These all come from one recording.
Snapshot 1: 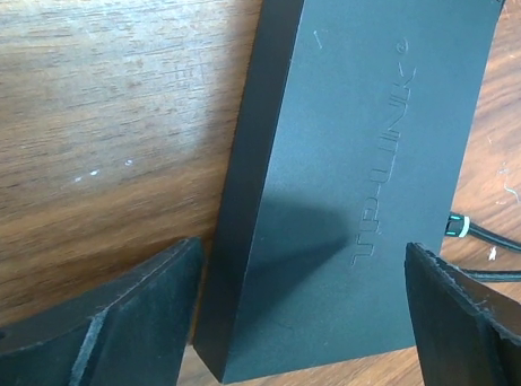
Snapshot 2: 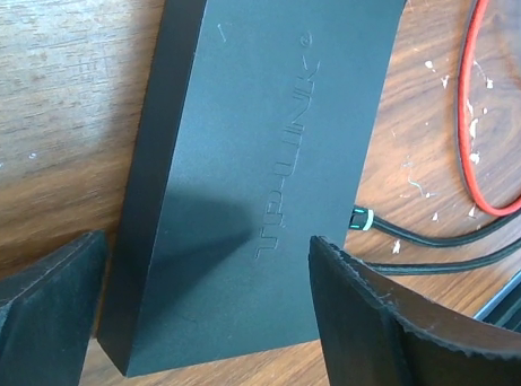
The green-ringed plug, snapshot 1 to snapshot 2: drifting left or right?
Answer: Left.
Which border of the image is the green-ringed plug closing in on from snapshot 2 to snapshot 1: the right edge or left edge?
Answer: Right edge.
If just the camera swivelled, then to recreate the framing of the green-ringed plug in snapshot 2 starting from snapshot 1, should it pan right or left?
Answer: Right.
